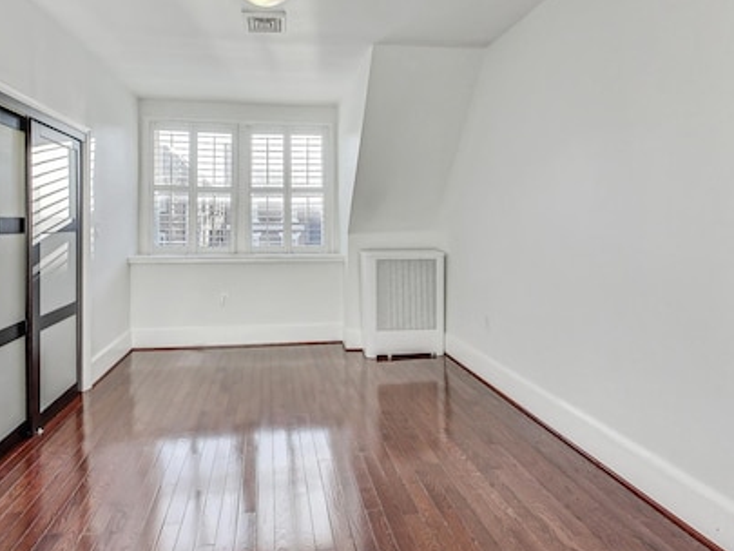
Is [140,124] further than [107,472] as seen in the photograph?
Yes

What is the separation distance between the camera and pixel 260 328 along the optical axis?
4.99 m

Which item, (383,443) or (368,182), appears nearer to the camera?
(383,443)

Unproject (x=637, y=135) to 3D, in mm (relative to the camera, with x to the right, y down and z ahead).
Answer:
(1224, -647, 2315)

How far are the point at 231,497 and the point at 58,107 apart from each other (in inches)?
102

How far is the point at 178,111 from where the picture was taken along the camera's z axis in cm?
484

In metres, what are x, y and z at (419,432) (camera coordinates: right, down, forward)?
(0.30, 0.94, 2.98)

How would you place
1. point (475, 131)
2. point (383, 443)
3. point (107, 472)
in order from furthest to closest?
point (475, 131)
point (383, 443)
point (107, 472)

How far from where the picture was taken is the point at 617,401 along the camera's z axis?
8.18 ft

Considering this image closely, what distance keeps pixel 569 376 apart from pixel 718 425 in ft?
3.02

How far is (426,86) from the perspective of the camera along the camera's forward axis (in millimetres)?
3760

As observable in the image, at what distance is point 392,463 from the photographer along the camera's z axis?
258 centimetres

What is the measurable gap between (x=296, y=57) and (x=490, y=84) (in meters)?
1.47

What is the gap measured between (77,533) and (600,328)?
257cm

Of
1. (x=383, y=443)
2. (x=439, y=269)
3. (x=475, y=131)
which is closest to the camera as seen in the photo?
(x=383, y=443)

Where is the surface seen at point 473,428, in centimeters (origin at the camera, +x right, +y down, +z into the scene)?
(64, 93, 306)

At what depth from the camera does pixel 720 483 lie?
1.97 meters

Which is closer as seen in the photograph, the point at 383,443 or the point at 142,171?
the point at 383,443

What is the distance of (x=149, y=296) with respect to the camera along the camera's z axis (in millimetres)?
4711

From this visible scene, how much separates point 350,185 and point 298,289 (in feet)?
4.24

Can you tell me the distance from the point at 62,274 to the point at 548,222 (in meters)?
3.18

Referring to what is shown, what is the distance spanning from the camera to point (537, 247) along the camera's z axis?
316cm

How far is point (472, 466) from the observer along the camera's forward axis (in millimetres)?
2575
